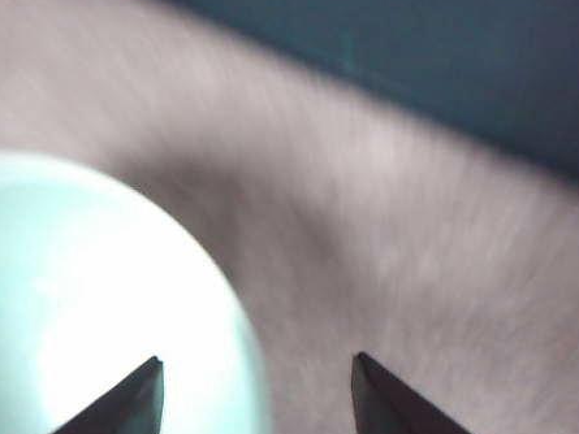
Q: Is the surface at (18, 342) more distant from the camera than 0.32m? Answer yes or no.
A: no
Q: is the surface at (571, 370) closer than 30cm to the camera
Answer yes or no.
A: yes
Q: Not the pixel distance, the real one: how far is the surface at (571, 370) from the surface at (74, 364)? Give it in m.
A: 0.145
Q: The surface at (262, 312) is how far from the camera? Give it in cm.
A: 17.8
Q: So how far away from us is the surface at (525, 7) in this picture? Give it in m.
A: 0.173
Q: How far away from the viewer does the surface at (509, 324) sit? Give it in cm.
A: 16.6
